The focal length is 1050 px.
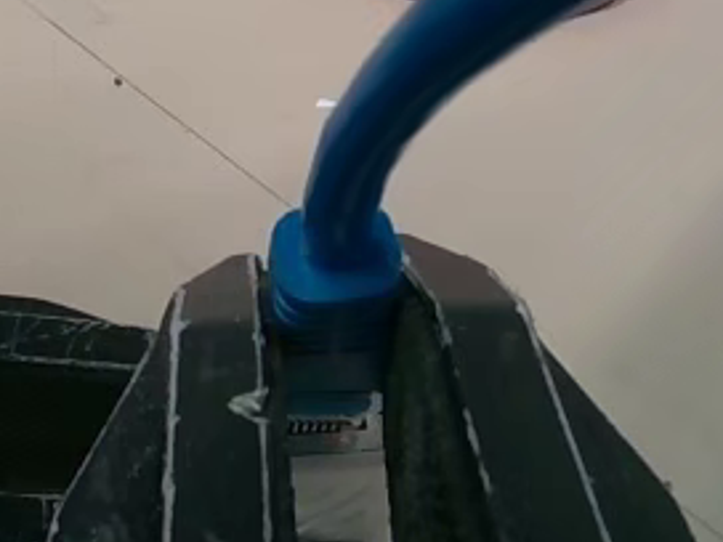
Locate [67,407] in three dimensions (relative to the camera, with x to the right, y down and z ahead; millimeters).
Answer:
(-34, 16, 119)

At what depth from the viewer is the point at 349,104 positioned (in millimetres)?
65

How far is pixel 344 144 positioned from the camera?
6.7 cm

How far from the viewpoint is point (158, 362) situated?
7.6 centimetres

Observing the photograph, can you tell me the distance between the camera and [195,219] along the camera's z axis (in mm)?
260

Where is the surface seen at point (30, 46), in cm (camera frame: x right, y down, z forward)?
(-10.0, -6.8, 30.5)

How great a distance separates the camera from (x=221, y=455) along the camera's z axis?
0.217 feet

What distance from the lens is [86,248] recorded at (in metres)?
0.24

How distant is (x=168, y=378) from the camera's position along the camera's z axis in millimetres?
73

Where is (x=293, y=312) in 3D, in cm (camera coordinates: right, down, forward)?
(-0.5, 0.3, 8.2)

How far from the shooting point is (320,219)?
2.94 inches

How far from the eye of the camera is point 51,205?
25.2 cm
